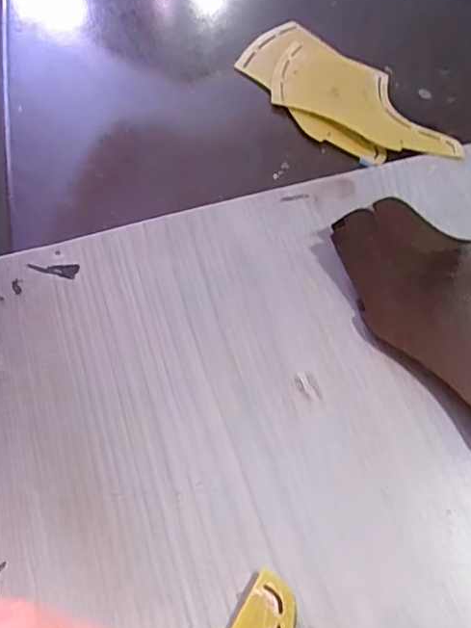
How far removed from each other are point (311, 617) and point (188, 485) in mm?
71

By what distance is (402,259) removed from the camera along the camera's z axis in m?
0.29

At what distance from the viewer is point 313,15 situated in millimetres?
688

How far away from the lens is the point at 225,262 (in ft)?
0.97

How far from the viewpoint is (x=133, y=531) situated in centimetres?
22.2

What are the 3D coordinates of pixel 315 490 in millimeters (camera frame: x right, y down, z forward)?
(35, 77, 233)

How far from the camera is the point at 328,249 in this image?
30.5cm

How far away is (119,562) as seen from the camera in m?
0.22

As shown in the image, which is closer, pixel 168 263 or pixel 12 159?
pixel 168 263

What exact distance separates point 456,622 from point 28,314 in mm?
235

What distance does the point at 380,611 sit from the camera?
212 millimetres

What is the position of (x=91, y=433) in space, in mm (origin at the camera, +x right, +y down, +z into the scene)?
(-65, 54, 243)

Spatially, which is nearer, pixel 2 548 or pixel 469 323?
pixel 2 548

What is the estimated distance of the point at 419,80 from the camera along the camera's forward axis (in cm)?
40.2

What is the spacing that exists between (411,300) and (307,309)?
0.176ft

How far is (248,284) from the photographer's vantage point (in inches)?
11.35

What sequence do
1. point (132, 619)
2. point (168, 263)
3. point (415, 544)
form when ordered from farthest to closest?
point (168, 263) > point (415, 544) > point (132, 619)

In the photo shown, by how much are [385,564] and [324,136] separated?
0.853 ft

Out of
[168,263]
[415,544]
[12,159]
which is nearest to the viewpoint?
[415,544]

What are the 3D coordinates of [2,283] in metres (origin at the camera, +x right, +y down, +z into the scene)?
(-0.119, -0.015, 0.279)

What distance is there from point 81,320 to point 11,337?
34 millimetres

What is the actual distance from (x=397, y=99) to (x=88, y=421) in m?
0.31

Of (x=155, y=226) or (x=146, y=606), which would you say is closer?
(x=146, y=606)
